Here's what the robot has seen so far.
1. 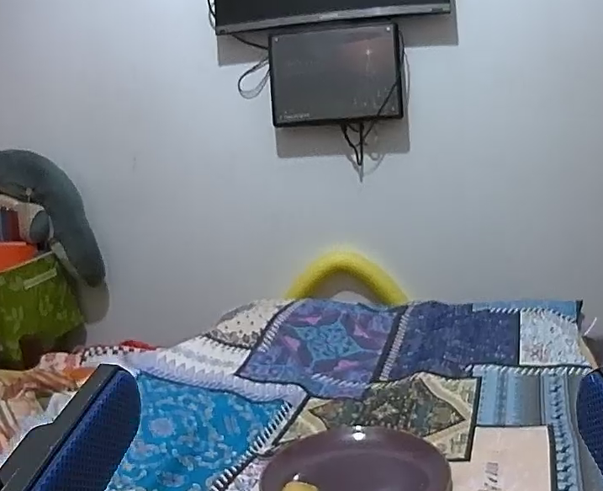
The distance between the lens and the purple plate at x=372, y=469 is 1.7 feet.
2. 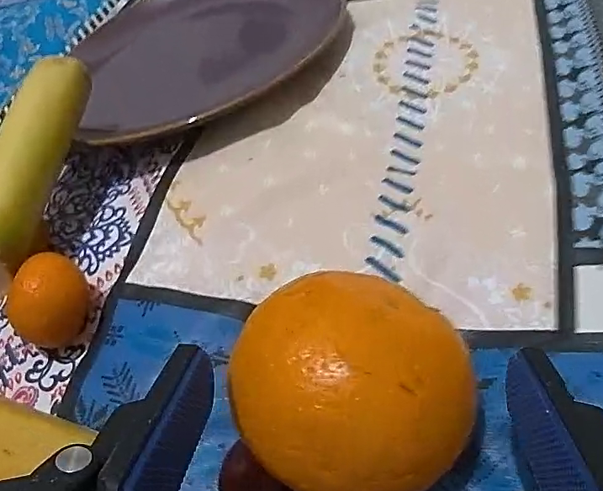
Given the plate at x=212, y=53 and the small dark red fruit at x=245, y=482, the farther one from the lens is the plate.
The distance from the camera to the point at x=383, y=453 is 0.4 feet.
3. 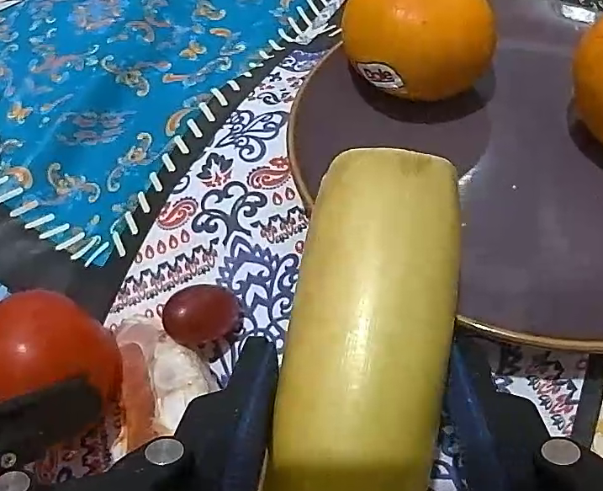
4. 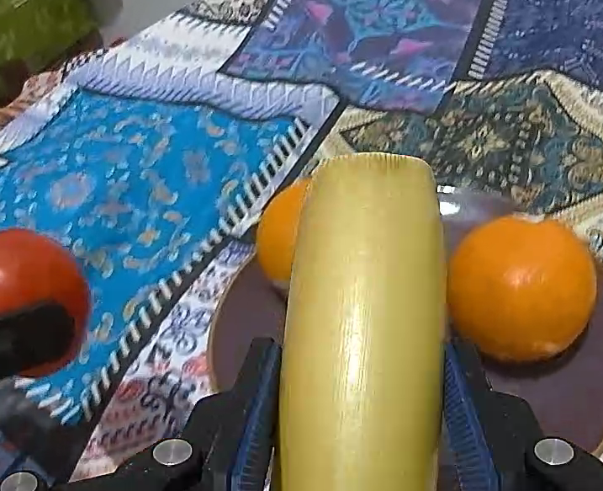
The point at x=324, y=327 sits 0.4 feet from the camera.
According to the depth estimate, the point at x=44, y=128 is 1.4 feet from the camera.
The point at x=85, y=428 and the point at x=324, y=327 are 0.6 feet apart.
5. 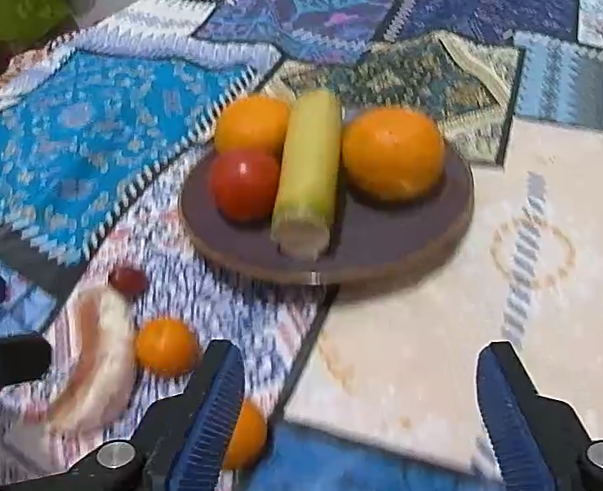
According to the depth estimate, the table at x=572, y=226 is 1.0 feet from the camera.
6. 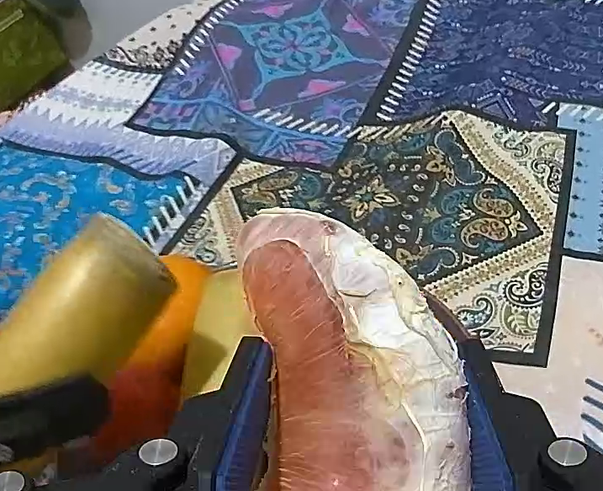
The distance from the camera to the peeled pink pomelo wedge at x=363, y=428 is 0.3 feet.
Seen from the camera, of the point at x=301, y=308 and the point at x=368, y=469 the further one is the point at x=301, y=308.
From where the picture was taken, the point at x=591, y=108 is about 1.0 feet away.
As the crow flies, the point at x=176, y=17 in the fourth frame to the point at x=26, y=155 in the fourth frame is 0.7 feet.
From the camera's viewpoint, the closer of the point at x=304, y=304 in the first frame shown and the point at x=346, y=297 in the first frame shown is the point at x=304, y=304 in the first frame shown.
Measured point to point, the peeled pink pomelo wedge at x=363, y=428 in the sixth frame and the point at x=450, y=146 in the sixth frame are 0.9 feet apart.
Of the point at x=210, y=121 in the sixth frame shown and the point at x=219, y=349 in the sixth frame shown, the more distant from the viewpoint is the point at x=210, y=121 in the sixth frame shown.
